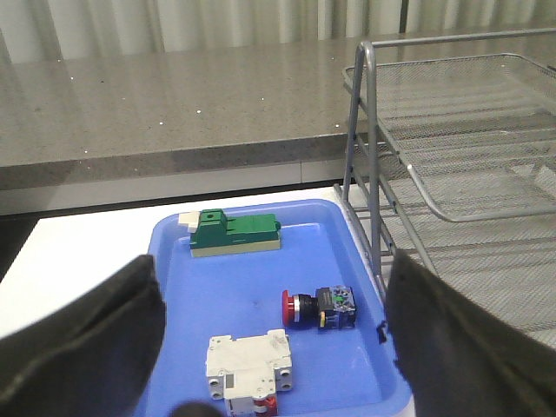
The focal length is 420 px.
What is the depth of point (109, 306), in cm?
8.2
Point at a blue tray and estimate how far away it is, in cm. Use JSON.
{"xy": [224, 294], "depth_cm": 50.3}
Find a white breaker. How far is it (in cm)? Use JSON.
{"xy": [248, 368], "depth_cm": 37.8}
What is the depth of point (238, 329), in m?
0.460
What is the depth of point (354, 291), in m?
0.475
